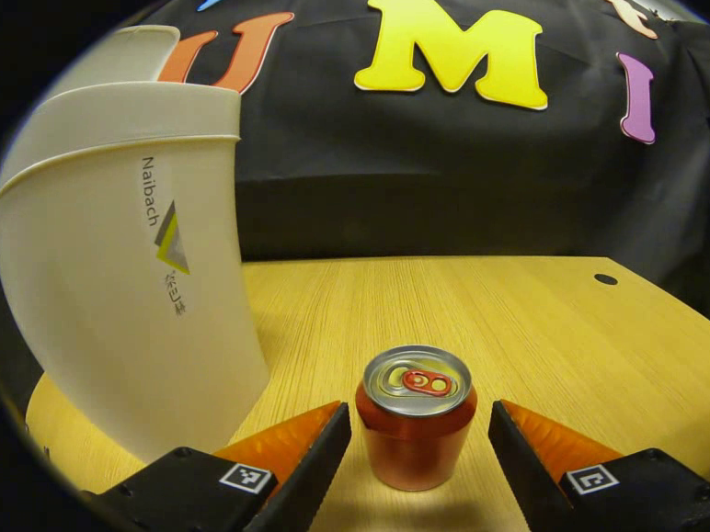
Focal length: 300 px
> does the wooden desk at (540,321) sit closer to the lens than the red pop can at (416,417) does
No
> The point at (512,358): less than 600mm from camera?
Yes
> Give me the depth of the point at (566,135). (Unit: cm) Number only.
38.5
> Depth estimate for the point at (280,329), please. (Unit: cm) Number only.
35.6
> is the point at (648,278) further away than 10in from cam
Yes
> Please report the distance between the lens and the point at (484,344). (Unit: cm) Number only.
28.8
